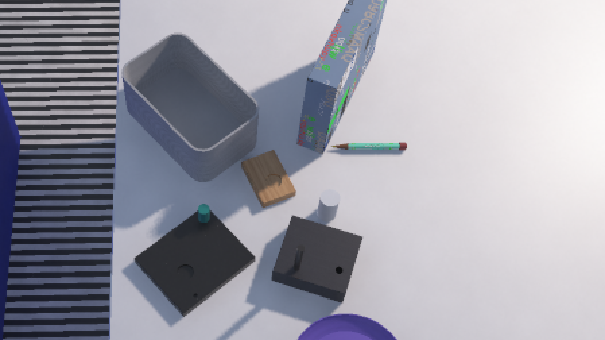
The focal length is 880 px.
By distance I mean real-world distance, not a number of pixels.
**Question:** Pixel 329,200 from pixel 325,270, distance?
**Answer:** 3.6 in.

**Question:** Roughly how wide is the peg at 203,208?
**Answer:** 0.6 in.

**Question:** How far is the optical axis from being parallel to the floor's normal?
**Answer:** 31 deg.

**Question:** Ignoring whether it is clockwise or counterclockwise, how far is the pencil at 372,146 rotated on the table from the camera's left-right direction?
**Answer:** 3 deg.

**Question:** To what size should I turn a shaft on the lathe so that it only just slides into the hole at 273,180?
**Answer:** 0.8 in.

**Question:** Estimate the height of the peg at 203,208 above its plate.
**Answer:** 1.0 in.

